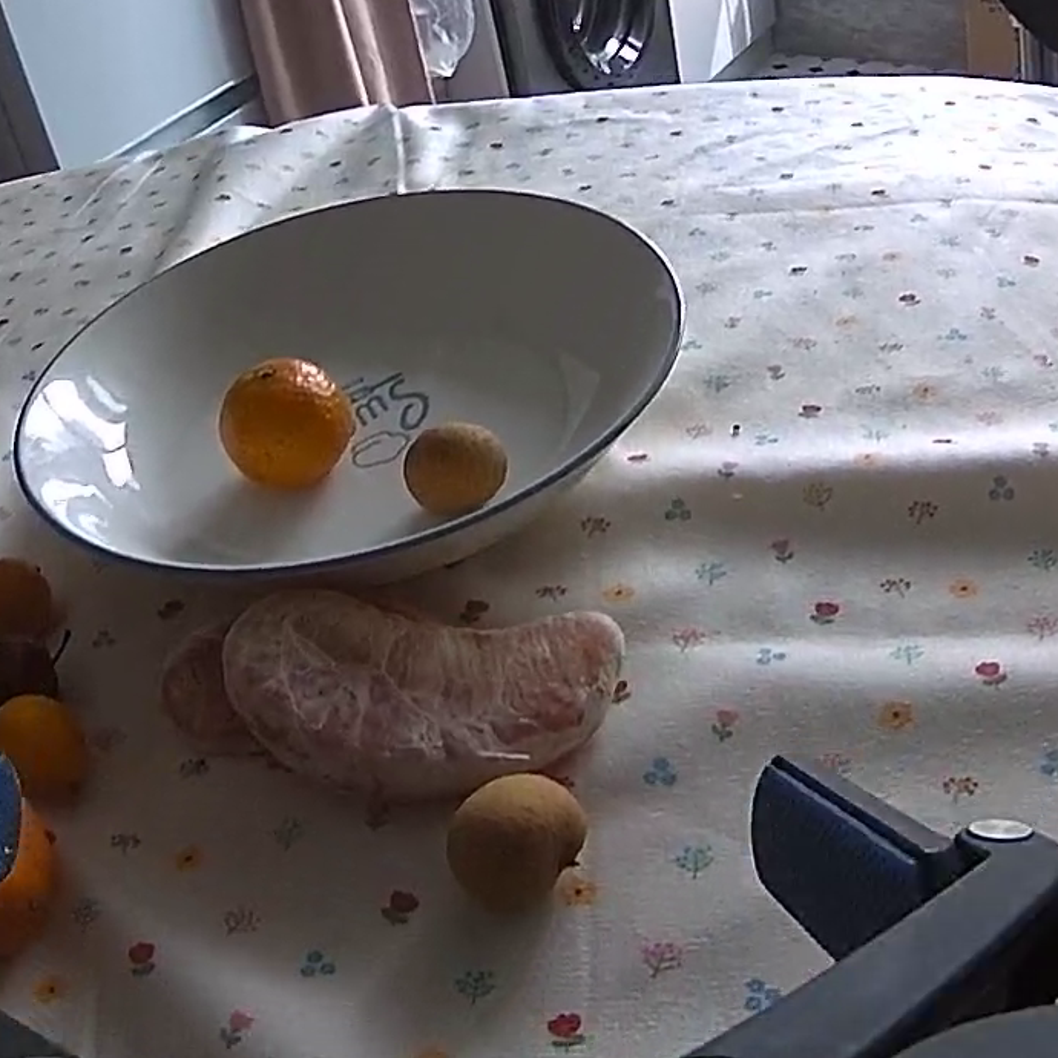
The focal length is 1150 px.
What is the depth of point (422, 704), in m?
0.243
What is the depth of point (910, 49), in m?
2.409
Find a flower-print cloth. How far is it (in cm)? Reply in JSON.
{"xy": [982, 506], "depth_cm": 26.8}
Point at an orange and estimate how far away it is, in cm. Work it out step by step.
Pixel: (284, 417)
Edges: (237, 377), (330, 470)
Span in pixels = √((330 - 237)² + (470 - 377)²) = 132 px
Real span ≈ 3.9 cm
Depth = focal length × real span / span in pixels = 1150 × 3.9 / 132 = 34.0 cm
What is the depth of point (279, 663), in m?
0.249
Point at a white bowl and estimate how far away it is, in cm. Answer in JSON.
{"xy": [522, 313], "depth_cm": 37.3}
